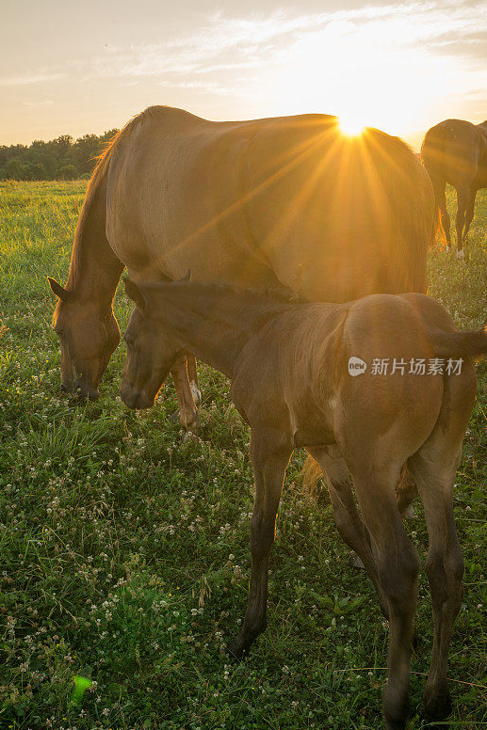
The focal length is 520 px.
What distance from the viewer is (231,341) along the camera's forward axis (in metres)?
3.24

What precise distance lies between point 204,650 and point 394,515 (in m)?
1.46

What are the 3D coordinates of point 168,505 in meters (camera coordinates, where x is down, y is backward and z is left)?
(1.05, -3.90, 0.56)

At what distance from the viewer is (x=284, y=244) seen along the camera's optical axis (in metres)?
3.30

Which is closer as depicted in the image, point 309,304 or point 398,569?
point 398,569

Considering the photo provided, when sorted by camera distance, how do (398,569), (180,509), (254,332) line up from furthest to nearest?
(180,509)
(254,332)
(398,569)

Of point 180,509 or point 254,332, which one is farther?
point 180,509

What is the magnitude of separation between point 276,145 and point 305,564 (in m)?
2.77

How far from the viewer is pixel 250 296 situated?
319cm

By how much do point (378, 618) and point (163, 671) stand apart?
125cm

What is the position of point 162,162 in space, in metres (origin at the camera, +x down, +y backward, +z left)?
(-1.63, -4.22, 0.65)

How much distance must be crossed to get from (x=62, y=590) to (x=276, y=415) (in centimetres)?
167

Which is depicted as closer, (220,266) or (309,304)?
(309,304)

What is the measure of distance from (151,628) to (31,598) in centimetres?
74

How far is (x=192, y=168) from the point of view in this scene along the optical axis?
388 cm

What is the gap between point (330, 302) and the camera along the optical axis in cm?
309

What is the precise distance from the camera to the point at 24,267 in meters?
9.13

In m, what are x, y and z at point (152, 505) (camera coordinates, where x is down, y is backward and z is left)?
(1.04, -3.87, 0.68)

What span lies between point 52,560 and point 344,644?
181 centimetres

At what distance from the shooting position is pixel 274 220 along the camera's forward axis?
335 centimetres

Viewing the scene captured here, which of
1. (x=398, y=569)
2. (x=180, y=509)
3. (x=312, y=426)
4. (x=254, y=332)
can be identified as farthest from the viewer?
(x=180, y=509)

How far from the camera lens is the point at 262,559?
2.95m

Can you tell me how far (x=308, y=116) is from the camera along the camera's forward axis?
3.60m
